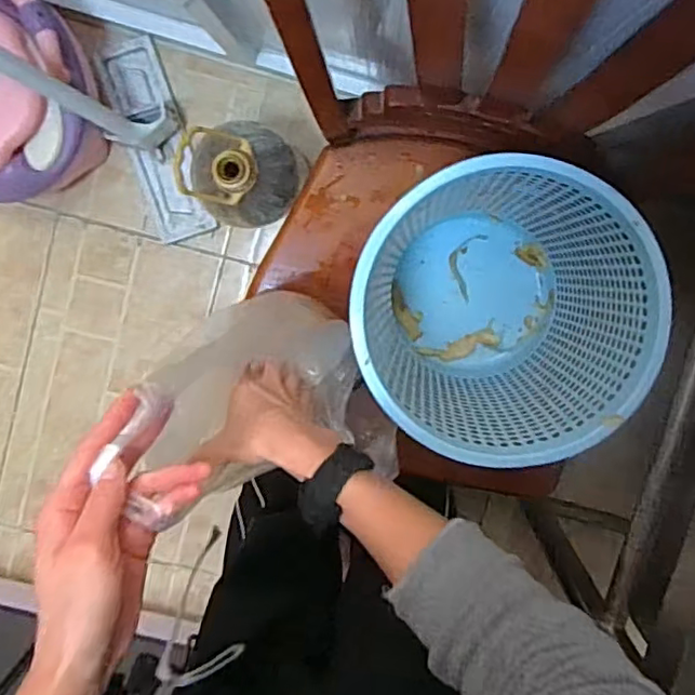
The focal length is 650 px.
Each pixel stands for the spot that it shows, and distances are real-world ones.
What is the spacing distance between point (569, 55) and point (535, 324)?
35.8 cm

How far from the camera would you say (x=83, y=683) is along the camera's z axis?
36.3 cm

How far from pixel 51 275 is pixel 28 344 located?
0.136 metres

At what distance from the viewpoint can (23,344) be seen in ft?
4.148

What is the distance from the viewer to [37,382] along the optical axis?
127.6 cm

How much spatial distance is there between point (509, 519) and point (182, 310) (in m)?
0.743

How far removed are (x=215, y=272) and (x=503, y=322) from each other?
63.1 centimetres

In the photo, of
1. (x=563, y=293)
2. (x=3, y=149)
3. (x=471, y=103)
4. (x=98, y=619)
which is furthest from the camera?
(x=3, y=149)

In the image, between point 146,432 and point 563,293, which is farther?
point 563,293

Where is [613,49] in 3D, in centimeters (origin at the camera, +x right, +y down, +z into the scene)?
(20.2, -22.6, 45.9)

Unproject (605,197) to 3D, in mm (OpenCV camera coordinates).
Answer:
(221, -129, 529)

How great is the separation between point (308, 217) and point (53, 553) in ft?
1.610

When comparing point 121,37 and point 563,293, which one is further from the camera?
point 121,37

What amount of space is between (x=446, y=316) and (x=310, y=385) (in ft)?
0.848

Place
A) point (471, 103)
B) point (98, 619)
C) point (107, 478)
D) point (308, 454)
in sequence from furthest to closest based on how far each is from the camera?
point (471, 103) → point (308, 454) → point (107, 478) → point (98, 619)

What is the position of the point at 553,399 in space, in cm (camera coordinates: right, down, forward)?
(20.7, 5.1, 63.7)

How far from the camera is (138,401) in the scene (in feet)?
1.408

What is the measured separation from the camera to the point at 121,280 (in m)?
1.238

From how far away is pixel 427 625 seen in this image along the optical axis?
0.394 meters

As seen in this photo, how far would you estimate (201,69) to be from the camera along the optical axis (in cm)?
113.9

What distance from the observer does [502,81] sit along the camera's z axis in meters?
0.528

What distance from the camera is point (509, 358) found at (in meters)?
0.774

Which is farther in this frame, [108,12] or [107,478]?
[108,12]
